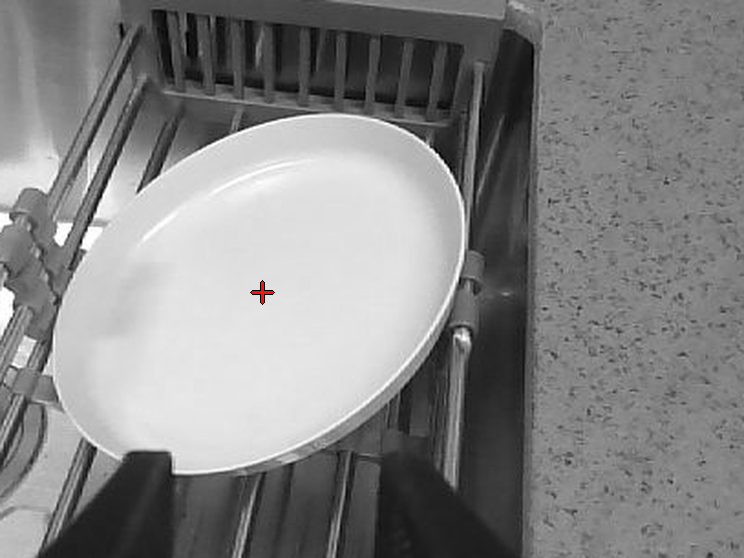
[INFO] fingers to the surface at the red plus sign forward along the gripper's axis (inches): 10
